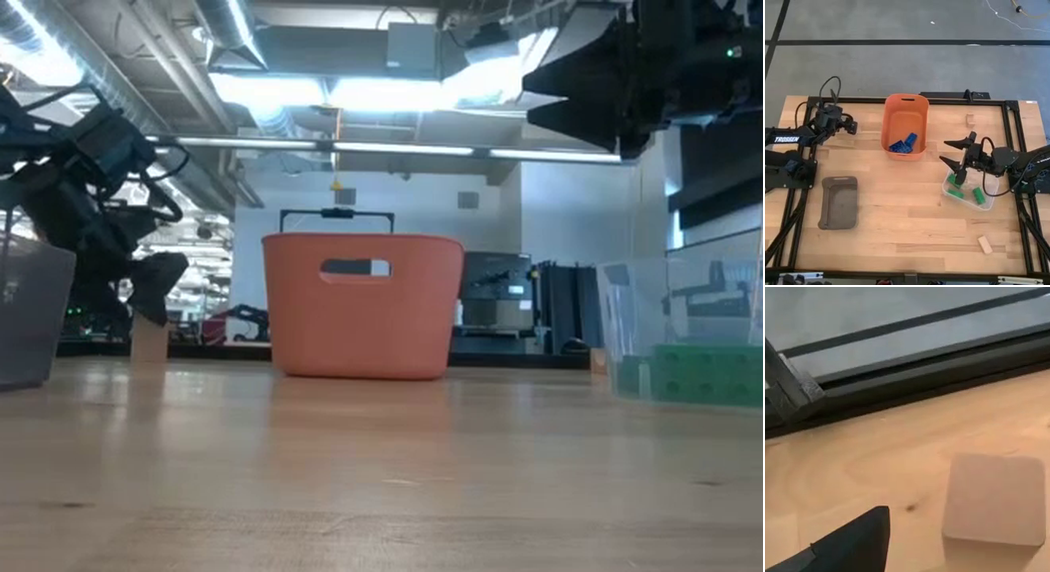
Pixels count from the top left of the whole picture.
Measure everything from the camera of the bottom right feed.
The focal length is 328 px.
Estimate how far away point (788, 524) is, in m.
0.165
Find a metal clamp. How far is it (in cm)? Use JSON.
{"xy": [780, 366], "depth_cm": 17.8}
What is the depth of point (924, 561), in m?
0.155
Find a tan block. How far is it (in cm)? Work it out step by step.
Position in the image: (997, 508)
Edge pixels: (943, 517), (1045, 523)
Apparent span = sqrt((1045 - 943)^2 + (523 - 517)^2) = 102 px
True span ≈ 3.0 cm
Distance = focal length * true span / apparent span = 328 * 3.0 / 102 = 9.6 cm
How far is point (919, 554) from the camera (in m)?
0.157
